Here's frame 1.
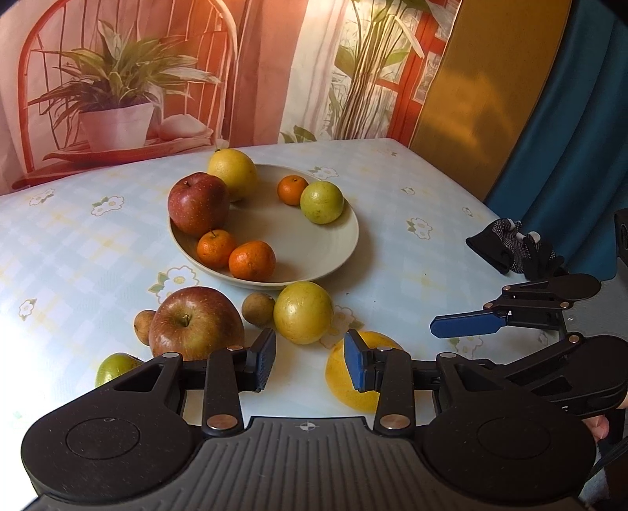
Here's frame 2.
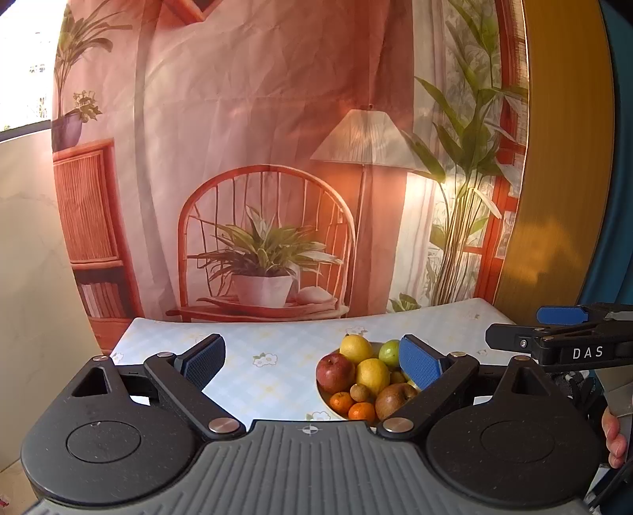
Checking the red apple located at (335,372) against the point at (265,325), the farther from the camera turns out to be the point at (265,325).
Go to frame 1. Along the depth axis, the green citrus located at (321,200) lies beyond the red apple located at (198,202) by 6 centimetres.
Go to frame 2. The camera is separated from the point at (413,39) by 48 centimetres.
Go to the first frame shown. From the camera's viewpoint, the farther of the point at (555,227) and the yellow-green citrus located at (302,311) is the point at (555,227).
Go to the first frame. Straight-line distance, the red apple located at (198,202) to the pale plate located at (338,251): 14 centimetres.
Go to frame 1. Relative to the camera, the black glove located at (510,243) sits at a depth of 37 centimetres.
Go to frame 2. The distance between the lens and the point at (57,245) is 62 centimetres.
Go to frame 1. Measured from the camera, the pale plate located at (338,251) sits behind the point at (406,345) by 5 centimetres.
